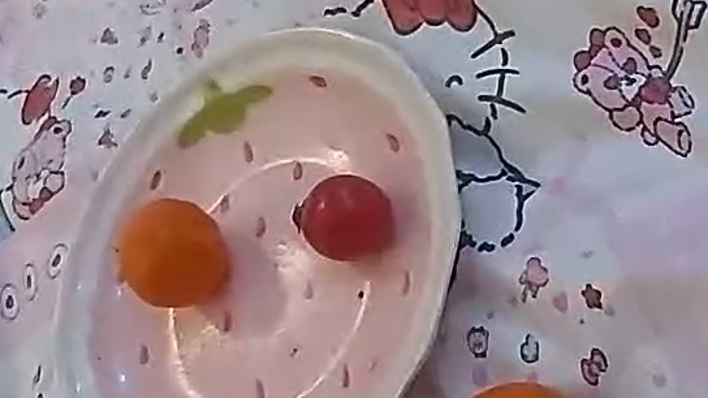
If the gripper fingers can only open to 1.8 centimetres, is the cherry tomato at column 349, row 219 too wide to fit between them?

yep

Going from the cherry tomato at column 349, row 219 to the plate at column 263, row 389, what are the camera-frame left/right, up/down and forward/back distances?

left: 3.6 centimetres, down: 6.3 centimetres, forward: 2.1 centimetres

